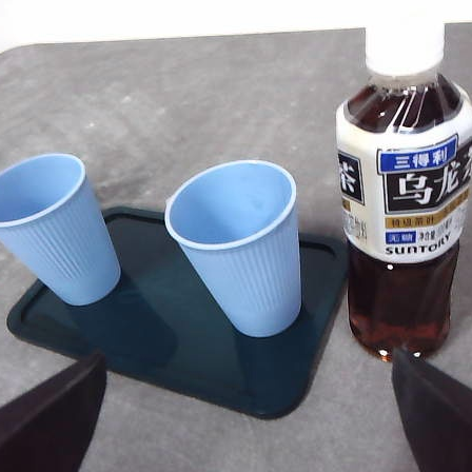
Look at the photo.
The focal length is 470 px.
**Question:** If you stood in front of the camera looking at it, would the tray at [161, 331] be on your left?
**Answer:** no

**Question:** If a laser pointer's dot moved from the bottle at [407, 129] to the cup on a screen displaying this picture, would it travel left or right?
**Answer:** left

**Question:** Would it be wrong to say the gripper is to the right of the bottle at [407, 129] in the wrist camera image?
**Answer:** yes

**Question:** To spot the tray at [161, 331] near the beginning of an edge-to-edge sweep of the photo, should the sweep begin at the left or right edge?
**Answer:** left

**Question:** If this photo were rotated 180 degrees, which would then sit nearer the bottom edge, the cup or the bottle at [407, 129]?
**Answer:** the bottle

